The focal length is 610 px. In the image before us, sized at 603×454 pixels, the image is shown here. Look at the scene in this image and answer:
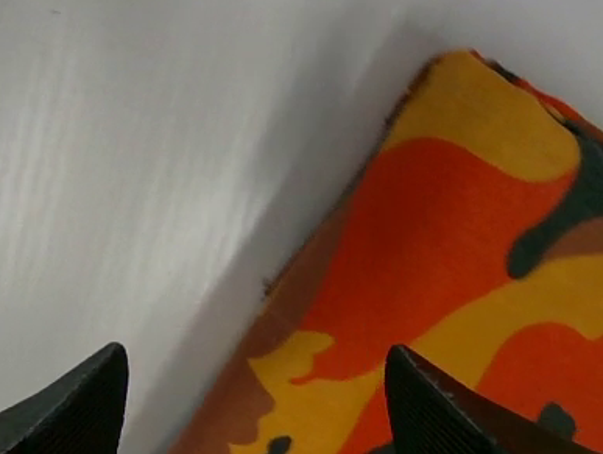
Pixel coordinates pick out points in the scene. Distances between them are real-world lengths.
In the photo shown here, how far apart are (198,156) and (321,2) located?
6.5 cm

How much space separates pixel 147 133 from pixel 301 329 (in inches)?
3.45

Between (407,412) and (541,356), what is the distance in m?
0.117

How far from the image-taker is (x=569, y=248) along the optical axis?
0.204 meters

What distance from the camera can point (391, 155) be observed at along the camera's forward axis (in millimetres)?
182

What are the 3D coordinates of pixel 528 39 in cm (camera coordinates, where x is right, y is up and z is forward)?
(7.6, 6.2, 21.5)

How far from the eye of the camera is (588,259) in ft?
0.679

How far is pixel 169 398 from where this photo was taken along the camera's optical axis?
25.3 centimetres

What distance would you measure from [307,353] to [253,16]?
0.110 metres

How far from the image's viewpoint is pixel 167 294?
236 mm

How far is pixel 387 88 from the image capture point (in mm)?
217

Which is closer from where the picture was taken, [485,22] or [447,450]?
[447,450]

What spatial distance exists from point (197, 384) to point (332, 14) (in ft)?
0.500

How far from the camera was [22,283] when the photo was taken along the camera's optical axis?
0.230 meters

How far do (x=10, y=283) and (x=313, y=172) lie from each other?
12.4 centimetres

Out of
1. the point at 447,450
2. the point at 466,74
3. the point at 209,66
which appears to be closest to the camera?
the point at 447,450

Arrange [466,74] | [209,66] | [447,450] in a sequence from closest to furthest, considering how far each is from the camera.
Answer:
[447,450]
[466,74]
[209,66]

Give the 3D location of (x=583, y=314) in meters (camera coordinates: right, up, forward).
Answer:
(0.099, -0.031, 0.218)

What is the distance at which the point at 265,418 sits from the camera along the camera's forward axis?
0.199 m

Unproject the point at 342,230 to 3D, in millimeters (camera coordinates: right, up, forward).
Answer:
(12, -1, 193)

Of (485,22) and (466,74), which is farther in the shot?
(485,22)

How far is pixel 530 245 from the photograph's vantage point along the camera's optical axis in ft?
0.660

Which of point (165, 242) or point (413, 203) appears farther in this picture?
point (165, 242)
